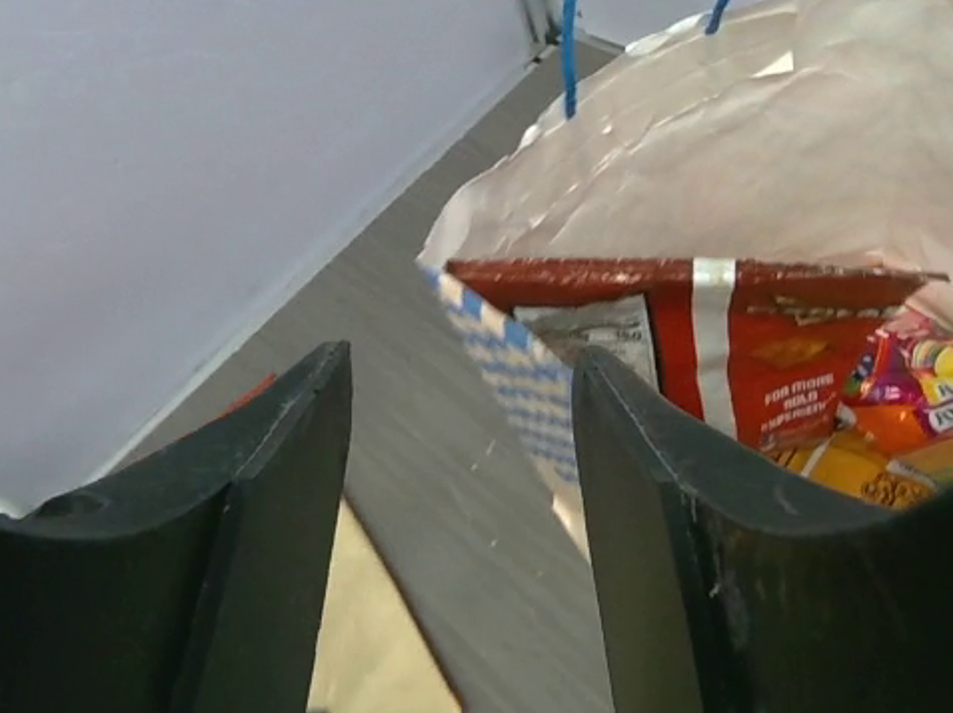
1. In the left-right direction, how far is the bag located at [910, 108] from the fingers? (Unit: centimeters) A rough figure will do. Answer in a sentence.
The side offset from the fingertips to the bag works out to 23 centimeters right.
2. how far is the packet located at [932, 398] off the gripper centerline, left or right? (Unit: centimeters) A rough figure will do. Answer in a sentence.
The off-center distance of the packet located at [932, 398] from the gripper centerline is 24 centimeters right.
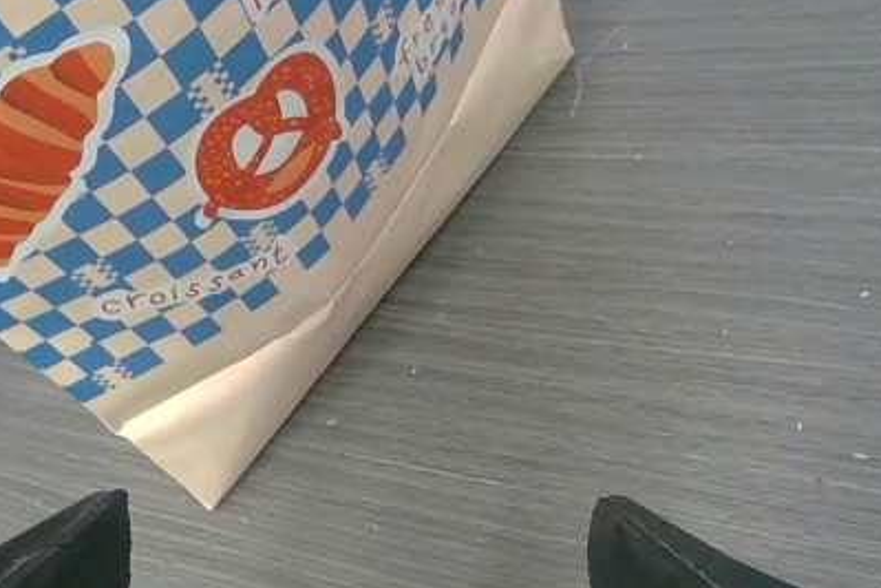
3. In the left-right direction, how far is the bag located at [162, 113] from the fingers? (Unit: centimeters) A rough figure will do. Answer in a sentence.
The side offset from the fingertips to the bag works out to 5 centimeters left.
